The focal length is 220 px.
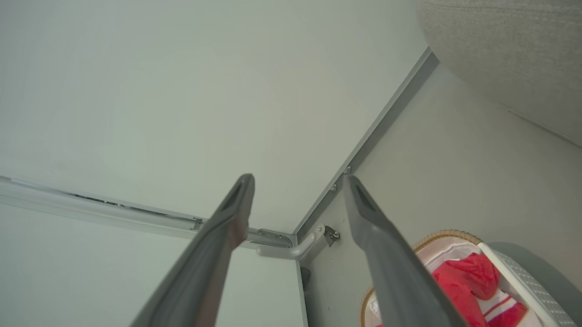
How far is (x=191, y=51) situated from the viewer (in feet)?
1.756

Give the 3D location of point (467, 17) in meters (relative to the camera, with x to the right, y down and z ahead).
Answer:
(0.182, -0.151, 0.221)

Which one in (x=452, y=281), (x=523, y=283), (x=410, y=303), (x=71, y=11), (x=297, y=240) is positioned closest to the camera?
(x=410, y=303)

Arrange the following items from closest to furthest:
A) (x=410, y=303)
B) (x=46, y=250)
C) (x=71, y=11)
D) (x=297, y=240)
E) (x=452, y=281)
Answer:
(x=410, y=303), (x=452, y=281), (x=71, y=11), (x=46, y=250), (x=297, y=240)

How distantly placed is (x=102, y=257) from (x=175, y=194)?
26.9 cm

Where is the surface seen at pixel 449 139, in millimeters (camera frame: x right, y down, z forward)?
(387, -57, 536)

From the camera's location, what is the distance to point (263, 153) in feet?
2.405

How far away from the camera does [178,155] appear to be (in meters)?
0.699

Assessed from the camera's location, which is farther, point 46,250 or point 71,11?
point 46,250

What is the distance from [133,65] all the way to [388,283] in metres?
0.684

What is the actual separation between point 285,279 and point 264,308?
12.8 centimetres

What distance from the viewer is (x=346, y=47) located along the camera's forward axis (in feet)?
1.863

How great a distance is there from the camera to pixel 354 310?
64.3 centimetres

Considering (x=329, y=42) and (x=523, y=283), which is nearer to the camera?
(x=523, y=283)

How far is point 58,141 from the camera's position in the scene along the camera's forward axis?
61.7 cm

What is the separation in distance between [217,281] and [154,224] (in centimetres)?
84.1

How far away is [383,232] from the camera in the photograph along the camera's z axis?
0.075 metres

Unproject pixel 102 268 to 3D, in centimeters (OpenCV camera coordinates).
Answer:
(-51.3, 28.8, 58.1)

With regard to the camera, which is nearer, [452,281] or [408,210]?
[452,281]

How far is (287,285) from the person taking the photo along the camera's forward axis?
0.782 m

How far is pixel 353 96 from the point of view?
2.125 ft

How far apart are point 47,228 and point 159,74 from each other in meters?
0.537

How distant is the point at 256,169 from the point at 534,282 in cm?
67.5
